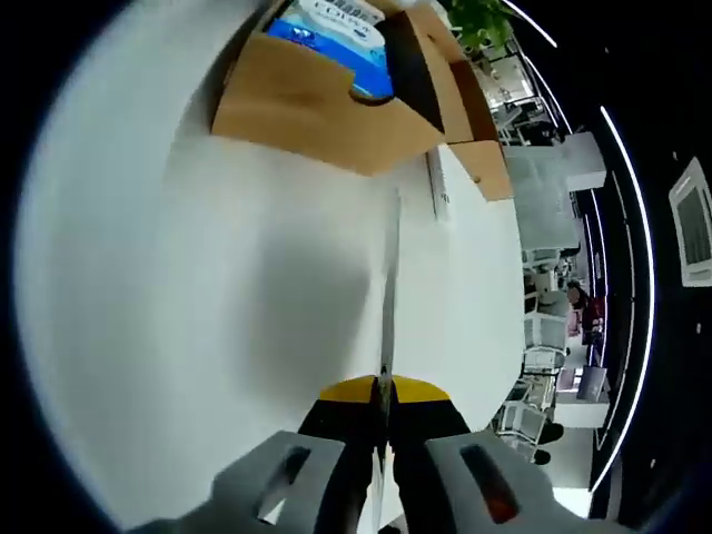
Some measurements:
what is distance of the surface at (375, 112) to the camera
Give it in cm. 12.4 centimeters.
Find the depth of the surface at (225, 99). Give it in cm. 8.6 centimeters.
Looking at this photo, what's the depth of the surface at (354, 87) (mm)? 103 millimeters.
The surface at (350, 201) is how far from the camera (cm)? 20.2 centimeters.
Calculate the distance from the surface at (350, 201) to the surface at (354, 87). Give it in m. 0.108 meters.
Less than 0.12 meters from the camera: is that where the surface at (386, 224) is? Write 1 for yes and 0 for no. 0
